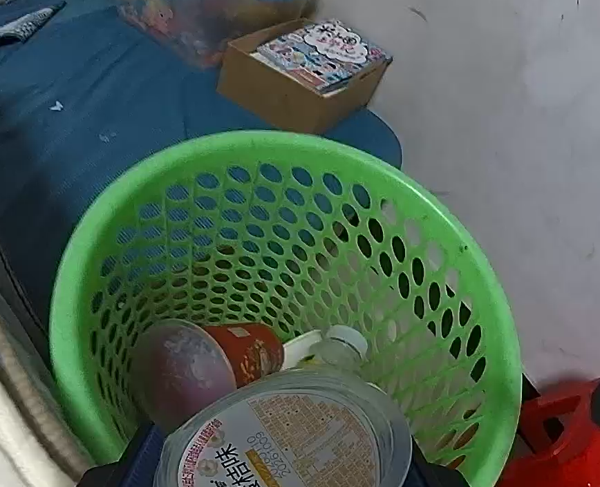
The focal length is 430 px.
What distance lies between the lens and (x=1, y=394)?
0.372 ft

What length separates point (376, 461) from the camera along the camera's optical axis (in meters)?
0.09

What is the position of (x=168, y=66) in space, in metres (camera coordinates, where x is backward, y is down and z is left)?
(-0.763, -0.358, 0.248)

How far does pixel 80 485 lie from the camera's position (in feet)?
0.24

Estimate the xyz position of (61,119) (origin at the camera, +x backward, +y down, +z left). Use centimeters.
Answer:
(-61.3, -22.5, 38.8)

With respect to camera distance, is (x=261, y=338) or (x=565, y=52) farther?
(x=565, y=52)

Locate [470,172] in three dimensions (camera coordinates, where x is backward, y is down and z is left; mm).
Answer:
(-802, -152, -339)

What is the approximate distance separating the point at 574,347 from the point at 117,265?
0.91m

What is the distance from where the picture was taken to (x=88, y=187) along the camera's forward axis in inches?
21.69

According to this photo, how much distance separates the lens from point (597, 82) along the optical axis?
21.49 inches

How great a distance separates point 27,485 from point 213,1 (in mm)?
790

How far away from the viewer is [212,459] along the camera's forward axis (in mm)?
96

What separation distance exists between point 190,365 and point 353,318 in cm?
17.3

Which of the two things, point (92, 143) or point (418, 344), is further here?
point (92, 143)

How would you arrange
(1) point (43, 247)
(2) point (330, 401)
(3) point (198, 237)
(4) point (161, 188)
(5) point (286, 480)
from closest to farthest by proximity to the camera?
(5) point (286, 480)
(2) point (330, 401)
(4) point (161, 188)
(3) point (198, 237)
(1) point (43, 247)

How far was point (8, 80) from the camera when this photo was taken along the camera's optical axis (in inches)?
25.18

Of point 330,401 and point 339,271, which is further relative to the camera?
point 339,271

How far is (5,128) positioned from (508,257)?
3.196ft

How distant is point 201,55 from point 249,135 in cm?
59.3

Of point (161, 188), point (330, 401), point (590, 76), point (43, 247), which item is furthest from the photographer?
point (590, 76)

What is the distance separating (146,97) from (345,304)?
54.2 cm

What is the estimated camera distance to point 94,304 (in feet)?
0.67

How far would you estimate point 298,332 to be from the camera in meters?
0.44
